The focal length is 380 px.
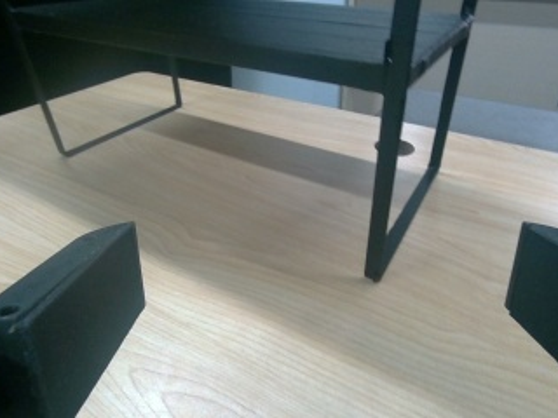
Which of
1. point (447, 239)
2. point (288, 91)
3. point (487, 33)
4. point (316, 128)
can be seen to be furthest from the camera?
point (288, 91)

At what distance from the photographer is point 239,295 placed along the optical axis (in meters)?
0.309

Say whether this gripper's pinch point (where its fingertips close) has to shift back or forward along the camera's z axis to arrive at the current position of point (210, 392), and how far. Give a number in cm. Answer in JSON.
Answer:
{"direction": "forward", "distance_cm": 13.1}

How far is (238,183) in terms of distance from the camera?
44.6 cm

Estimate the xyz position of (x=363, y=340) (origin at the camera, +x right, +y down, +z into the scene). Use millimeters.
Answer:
(61, 95, 271)

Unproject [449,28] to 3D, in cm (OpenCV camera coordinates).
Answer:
(14.1, -15.0, 30.8)

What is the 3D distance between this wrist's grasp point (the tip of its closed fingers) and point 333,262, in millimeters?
232

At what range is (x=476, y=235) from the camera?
1.195 ft

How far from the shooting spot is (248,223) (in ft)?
1.262

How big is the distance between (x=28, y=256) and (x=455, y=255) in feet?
1.278

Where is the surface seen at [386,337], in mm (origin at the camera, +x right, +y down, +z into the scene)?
(79, 94, 274)

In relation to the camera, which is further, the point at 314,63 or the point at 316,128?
the point at 316,128

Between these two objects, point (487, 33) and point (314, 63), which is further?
point (487, 33)

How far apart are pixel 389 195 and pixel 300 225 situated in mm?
132

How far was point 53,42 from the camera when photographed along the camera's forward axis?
0.912 m

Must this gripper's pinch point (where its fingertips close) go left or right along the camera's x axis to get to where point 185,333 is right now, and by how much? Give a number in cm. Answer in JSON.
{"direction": "left", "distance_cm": 8.1}

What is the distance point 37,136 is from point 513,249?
2.034 ft

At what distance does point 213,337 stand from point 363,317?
113 millimetres

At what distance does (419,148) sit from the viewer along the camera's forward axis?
51.7 cm

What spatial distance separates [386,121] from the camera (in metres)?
0.235

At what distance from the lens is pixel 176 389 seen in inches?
9.67

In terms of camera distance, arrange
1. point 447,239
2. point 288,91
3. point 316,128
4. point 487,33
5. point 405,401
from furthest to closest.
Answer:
point 288,91, point 487,33, point 316,128, point 447,239, point 405,401

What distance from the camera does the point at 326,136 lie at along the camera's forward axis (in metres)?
0.548

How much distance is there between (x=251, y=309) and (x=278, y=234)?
93 mm

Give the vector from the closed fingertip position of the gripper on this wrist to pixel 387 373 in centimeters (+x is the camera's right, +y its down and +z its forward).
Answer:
(6.1, 10.2, 13.9)

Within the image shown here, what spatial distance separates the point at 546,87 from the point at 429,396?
1516 mm
